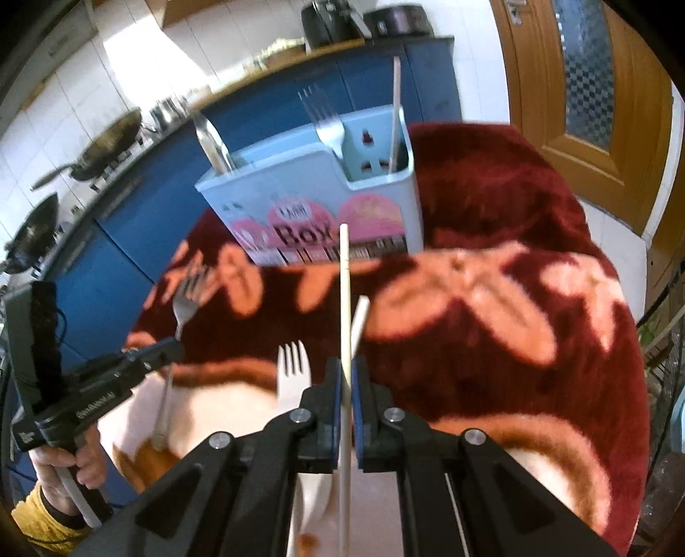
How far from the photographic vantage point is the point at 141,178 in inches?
18.02

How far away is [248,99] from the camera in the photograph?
52.7 centimetres

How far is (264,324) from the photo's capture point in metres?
0.218

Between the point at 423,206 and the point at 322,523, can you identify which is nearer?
the point at 322,523

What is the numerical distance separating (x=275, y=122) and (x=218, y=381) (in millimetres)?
714

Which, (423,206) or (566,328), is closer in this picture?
(566,328)

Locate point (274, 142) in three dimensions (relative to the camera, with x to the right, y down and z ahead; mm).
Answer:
(-65, -147, 212)

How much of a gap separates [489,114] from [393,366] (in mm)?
1492

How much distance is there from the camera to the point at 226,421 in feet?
0.571

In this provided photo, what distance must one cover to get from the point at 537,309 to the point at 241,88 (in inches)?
30.44

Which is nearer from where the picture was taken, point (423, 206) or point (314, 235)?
point (314, 235)

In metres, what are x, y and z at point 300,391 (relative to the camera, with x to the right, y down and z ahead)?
(-0.029, 0.064, 0.170)

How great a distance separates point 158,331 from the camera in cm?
27.3

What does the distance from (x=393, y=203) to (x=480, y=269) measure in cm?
8.2

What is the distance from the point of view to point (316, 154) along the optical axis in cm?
15.3

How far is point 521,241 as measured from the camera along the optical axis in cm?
20.1

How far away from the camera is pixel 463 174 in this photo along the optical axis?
25.6 cm
